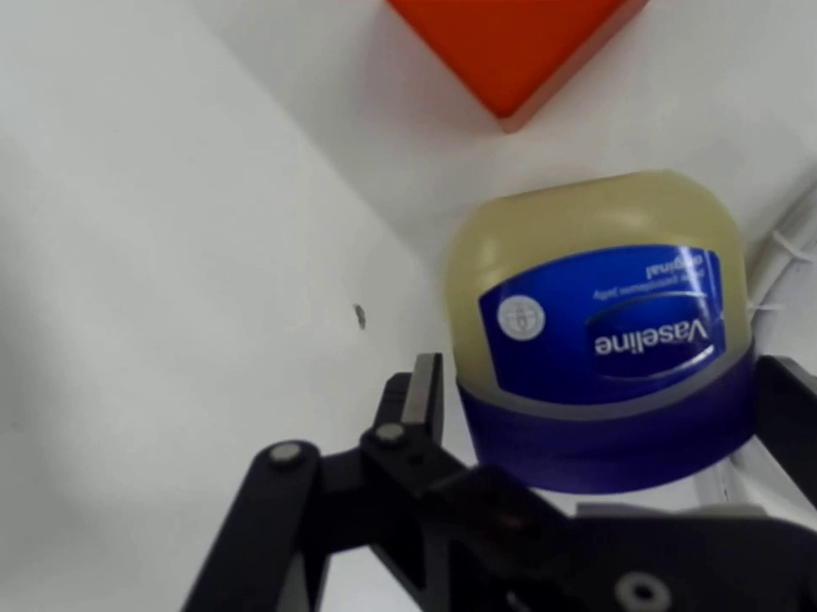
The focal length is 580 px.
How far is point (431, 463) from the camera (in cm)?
10.6
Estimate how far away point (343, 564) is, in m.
0.195
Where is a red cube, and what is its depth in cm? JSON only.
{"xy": [514, 52], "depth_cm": 10.6}
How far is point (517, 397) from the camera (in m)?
0.134
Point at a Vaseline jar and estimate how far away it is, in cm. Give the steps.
Location: (598, 221)
Opposite edges: (581, 183), (625, 491)
Apparent size = √((625 − 581)² + (491 − 183)²) = 311 px
Real size ≈ 7.2 cm
Distance from the camera = focal length × real size ÷ apparent size = 580 × 7.2 ÷ 311 = 13.4 cm
